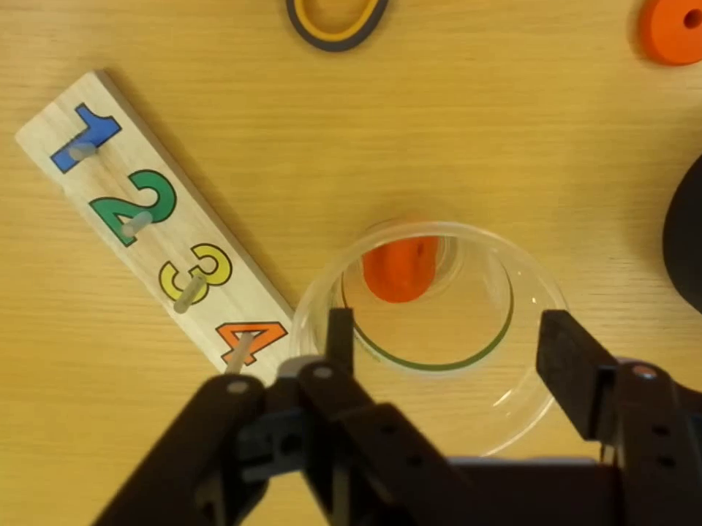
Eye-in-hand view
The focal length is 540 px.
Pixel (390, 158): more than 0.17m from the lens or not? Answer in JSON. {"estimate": true}
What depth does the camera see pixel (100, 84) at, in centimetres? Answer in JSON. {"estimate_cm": 24.5}
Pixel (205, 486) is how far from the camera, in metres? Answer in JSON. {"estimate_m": 0.088}
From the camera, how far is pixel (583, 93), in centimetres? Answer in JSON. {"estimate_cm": 25.0}
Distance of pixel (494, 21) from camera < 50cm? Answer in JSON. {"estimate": true}
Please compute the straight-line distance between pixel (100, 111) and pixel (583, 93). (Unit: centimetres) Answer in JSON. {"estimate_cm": 22.4}
